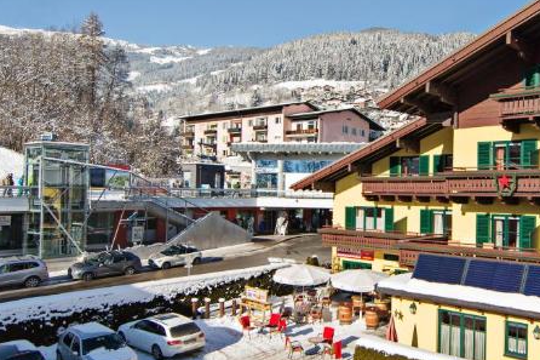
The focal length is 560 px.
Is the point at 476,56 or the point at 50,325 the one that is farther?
the point at 50,325

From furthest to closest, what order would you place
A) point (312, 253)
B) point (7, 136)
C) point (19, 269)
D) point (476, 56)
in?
point (7, 136) → point (312, 253) → point (19, 269) → point (476, 56)

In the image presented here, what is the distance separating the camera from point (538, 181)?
2012 centimetres

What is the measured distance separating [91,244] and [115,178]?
5.81 m

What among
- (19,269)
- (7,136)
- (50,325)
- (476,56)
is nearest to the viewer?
(476,56)

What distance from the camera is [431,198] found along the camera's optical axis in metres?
28.1

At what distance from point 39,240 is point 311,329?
82.7 ft

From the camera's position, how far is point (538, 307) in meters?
17.3

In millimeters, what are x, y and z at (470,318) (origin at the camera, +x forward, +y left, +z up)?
(19640, -7369, -5088)

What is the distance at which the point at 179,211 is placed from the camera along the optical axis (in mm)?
54966

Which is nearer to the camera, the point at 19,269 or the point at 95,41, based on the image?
the point at 19,269

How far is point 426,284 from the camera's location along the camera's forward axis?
2143 cm

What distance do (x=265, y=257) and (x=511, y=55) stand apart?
27800mm

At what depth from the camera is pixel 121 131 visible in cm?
8483

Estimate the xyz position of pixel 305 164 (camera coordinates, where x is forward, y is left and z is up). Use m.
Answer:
(68.02, -4.65, 1.86)

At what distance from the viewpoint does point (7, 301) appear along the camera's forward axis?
30.0 metres

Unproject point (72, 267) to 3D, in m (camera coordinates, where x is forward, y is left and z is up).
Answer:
(37.97, 11.80, -5.44)

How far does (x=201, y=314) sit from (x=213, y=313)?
1.98 ft

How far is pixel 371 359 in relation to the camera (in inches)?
710

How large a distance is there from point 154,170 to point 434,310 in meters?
67.1

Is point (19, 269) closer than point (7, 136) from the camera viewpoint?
Yes

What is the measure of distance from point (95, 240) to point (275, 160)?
2610 centimetres

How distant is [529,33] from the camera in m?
21.3
